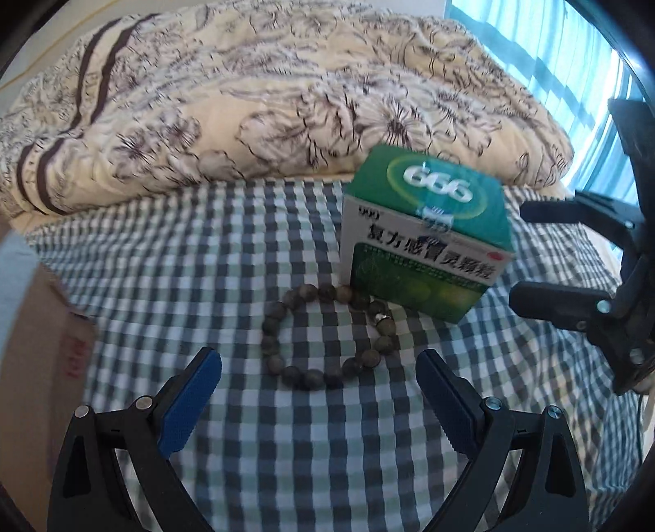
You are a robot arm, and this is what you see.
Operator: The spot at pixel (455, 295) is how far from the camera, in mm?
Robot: About 131mm
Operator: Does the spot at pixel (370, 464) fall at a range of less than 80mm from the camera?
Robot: No
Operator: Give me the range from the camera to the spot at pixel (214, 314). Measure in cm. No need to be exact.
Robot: About 16cm
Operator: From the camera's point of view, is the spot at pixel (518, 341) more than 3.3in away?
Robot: Yes
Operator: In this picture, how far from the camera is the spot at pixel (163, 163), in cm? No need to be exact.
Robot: About 20cm
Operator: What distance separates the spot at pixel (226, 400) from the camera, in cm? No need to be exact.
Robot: About 12cm
